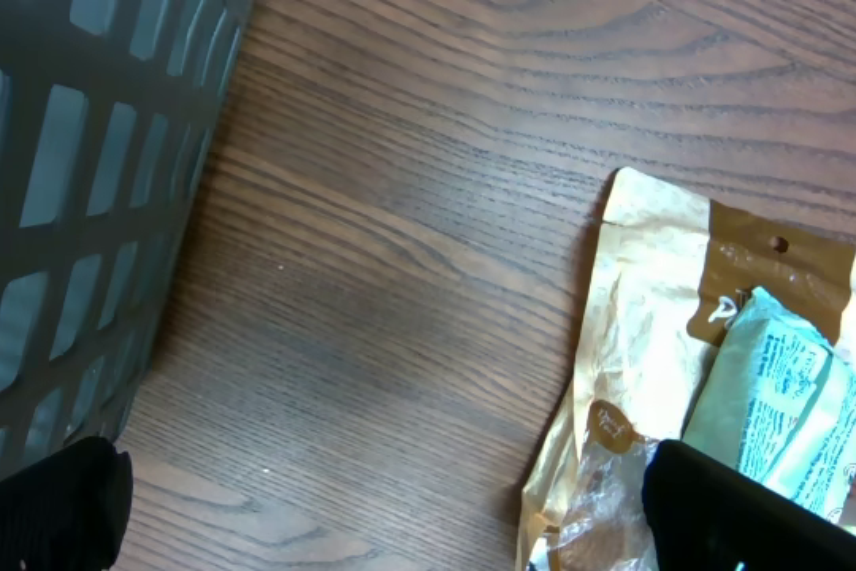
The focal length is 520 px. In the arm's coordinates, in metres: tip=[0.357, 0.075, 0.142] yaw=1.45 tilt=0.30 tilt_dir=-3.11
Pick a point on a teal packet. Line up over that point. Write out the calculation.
Teal packet: pixel (782, 413)
Spot straight below the gripper: (382, 306)
Offset right in the image ≈ 0.153 m
Offset up in the image ≈ -0.029 m
Image right, in the arm's axes = (cos(yaw), sin(yaw)) = (cos(1.45), sin(1.45)) = (0.121, 0.993)
Image up, in the arm's axes = (-sin(yaw), cos(yaw)) = (-0.993, 0.121)
Move = offset right × image right + offset up × image up = 0.153 × (0.121, 0.993) + (-0.029) × (-0.993, 0.121) = (0.047, 0.148) m
Goal = tip + move = (0.357, 0.075) + (0.047, 0.148) = (0.404, 0.223) m
Distance to move = √(0.047² + 0.148²) = 0.155 m
Lined up to begin with (within 0.02 m)? 0.155 ≥ 0.02, so no
